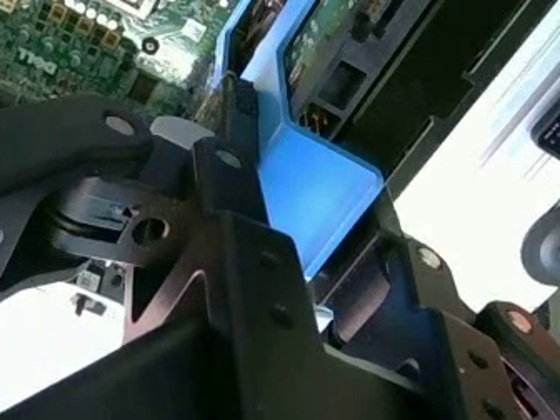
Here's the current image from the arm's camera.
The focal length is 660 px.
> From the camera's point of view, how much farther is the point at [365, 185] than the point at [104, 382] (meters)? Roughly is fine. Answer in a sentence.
The point at [365, 185] is more remote from the camera than the point at [104, 382] by 0.06 m.
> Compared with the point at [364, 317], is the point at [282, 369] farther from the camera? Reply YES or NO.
NO
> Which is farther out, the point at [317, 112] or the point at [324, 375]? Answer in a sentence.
When the point at [317, 112] and the point at [324, 375] are compared by camera distance, the farther is the point at [317, 112].
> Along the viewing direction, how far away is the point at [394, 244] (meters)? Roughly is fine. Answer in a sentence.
The distance between the lens and the point at [394, 244] is 0.13 m.
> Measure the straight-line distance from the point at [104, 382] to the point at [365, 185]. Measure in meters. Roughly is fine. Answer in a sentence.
The point at [365, 185] lies at a distance from the point at [104, 382] of about 0.08 m.
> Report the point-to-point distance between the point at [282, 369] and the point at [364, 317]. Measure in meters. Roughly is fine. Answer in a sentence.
Between the point at [282, 369] and the point at [364, 317], the distance is 0.05 m.
